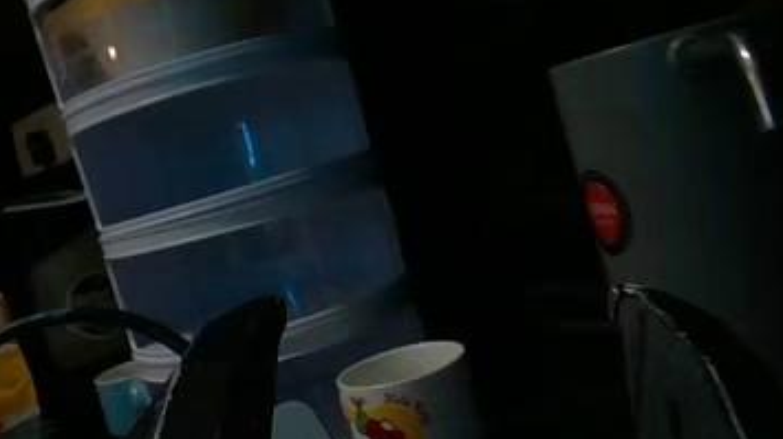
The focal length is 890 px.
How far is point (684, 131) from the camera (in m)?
0.434
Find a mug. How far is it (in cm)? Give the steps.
Pixel: (406, 400)
Edge pixels: (346, 420), (471, 391)
Span in the image = sqrt((471 - 346)^2 + (420 - 391)^2) = 128 px
Real span ≈ 8.0 cm
Distance from the camera = focal length * real span / span in the image = 890 * 8.0 / 128 = 55.6 cm
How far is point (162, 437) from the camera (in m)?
0.076
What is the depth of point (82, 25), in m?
0.614
